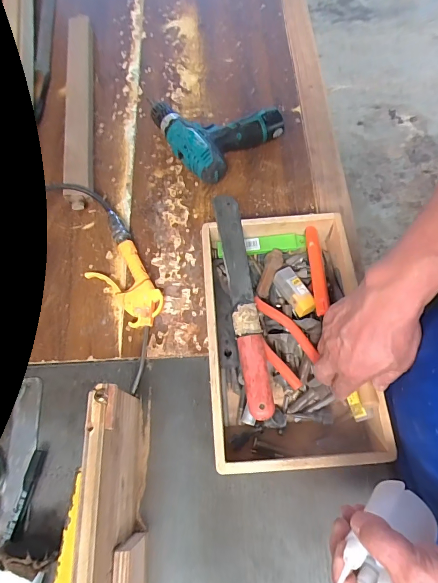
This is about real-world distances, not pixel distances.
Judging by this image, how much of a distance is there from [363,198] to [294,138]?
117.5cm

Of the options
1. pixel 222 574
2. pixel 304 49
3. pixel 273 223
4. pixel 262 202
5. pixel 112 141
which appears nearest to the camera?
pixel 222 574

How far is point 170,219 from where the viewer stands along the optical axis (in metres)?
0.616

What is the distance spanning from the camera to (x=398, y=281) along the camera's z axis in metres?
0.326

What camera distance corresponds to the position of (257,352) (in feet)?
1.488

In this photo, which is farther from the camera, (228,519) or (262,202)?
(262,202)

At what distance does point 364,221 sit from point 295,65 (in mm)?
1020

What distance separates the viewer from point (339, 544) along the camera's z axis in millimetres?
311

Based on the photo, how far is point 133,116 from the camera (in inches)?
28.19

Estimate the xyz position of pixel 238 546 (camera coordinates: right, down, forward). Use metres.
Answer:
(0.022, 0.300, 0.425)

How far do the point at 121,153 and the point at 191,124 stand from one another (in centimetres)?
14.2

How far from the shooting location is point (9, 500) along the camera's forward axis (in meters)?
0.454

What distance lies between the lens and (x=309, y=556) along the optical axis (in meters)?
0.421

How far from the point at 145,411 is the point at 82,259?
26.3cm

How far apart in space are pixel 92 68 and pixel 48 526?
0.835 metres

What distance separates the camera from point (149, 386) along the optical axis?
0.500 meters

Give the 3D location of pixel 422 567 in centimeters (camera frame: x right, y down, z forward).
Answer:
(14.5, 19.7, 25.5)

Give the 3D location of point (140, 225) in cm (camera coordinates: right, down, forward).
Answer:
(-13.2, -10.9, 61.3)

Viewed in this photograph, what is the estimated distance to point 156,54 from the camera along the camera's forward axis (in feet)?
2.648

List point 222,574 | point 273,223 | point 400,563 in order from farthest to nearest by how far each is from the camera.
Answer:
point 273,223 > point 222,574 > point 400,563

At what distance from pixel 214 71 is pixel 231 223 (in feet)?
1.491

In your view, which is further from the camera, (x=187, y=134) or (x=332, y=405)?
(x=187, y=134)

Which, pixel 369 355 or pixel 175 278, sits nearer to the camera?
pixel 369 355
